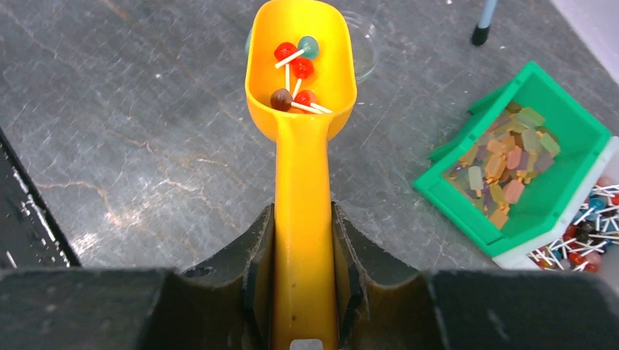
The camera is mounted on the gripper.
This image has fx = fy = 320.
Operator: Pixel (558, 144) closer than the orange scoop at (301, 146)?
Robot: no
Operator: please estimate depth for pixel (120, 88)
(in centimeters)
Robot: 34.6
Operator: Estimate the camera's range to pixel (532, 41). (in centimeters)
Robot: 44.8
